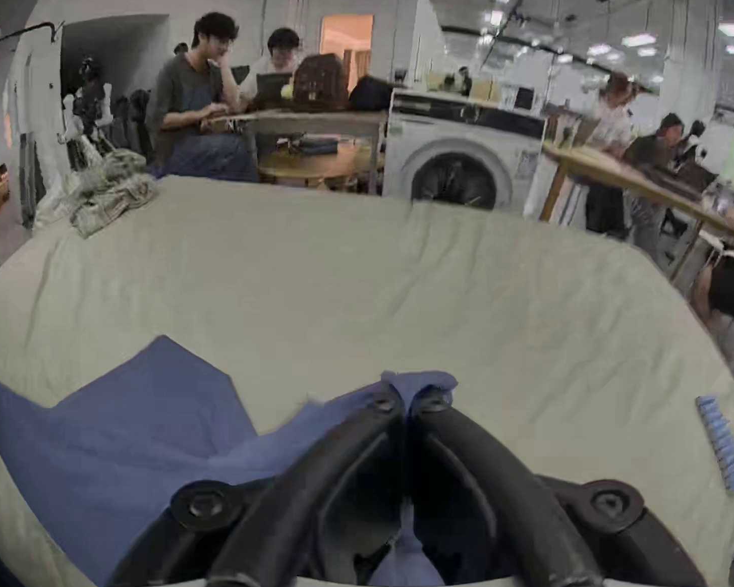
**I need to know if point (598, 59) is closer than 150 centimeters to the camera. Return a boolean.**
False

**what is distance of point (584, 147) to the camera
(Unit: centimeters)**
101.5 centimeters

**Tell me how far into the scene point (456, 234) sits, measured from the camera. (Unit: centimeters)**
58.1 centimeters

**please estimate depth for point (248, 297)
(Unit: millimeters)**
413 millimeters

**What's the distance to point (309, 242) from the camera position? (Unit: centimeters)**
53.9 centimeters

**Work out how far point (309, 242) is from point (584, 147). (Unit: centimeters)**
142.2 centimeters

